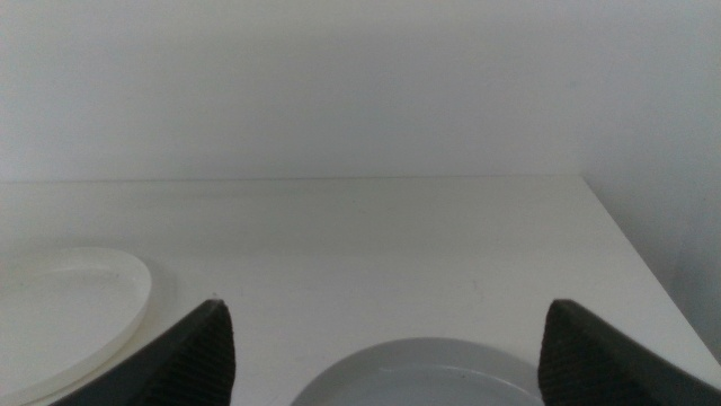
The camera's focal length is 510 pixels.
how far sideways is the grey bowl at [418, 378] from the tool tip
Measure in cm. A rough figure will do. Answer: right by 3 cm
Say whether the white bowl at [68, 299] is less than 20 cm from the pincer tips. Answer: nope
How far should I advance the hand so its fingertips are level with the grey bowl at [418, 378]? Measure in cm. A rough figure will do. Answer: 18 cm
